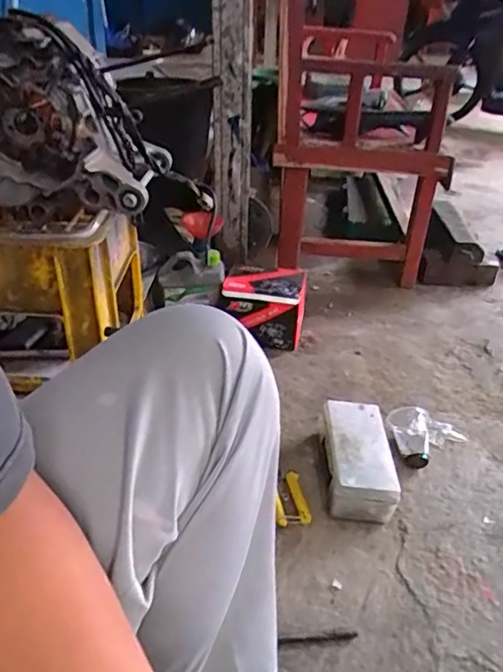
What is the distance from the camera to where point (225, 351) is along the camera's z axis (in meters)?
0.413

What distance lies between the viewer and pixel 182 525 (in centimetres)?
39.8

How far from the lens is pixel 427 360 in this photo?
4.270 feet

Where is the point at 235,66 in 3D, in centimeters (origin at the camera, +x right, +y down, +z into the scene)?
(-3.4, -55.7, 114.8)

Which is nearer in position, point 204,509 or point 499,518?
point 204,509

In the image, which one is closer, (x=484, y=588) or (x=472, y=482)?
(x=484, y=588)

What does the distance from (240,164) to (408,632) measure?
37.47 inches

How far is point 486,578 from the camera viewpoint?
0.808m

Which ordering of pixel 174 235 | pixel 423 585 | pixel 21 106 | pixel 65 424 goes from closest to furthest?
pixel 65 424 < pixel 21 106 < pixel 423 585 < pixel 174 235

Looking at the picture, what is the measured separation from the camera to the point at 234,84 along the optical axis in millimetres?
1148

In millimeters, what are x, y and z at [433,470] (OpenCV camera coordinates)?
(314, 231, 972)

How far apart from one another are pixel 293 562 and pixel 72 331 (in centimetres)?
45.2

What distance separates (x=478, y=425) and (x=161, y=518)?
0.874 meters

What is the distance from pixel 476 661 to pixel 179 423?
1.872 feet

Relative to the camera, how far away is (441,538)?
2.804 ft

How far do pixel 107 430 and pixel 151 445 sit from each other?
3.2cm

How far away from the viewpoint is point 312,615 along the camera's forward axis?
2.432 ft

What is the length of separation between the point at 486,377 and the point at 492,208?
140.1 cm

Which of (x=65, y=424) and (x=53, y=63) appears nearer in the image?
(x=65, y=424)

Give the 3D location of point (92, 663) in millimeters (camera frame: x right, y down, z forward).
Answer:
(-80, 166, 294)

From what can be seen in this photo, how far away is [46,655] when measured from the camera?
0.296m

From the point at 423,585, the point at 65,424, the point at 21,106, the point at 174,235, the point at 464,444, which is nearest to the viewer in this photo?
the point at 65,424

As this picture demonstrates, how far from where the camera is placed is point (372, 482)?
32.65 inches
